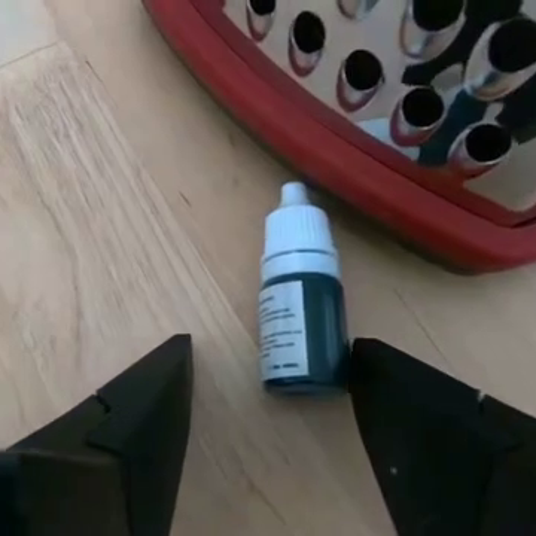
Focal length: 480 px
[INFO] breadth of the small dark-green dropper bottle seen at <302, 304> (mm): 17
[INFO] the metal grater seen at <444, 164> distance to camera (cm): 9
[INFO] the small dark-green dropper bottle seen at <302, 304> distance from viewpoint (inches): 4
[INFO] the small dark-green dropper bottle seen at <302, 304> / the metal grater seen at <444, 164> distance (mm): 37
